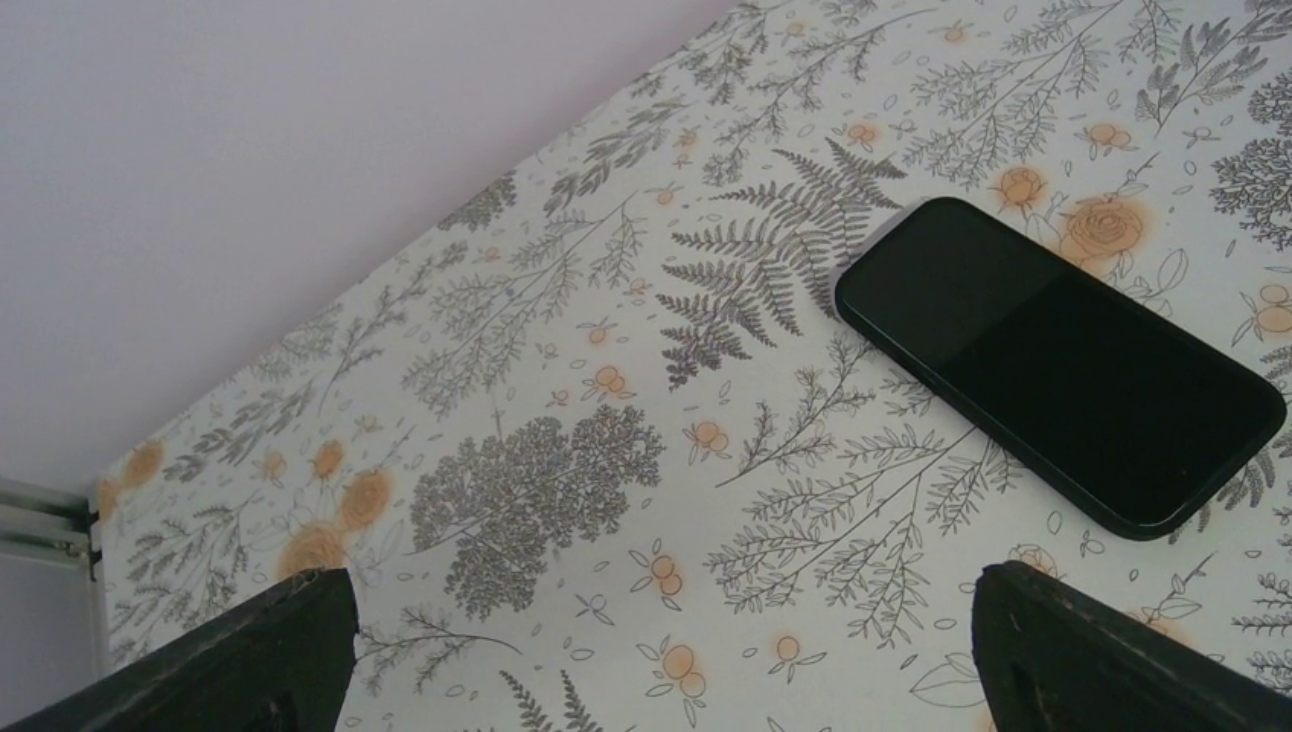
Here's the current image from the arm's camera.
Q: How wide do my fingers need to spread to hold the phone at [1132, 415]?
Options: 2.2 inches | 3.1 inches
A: 3.1 inches
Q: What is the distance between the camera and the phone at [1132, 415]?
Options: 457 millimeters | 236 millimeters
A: 236 millimeters
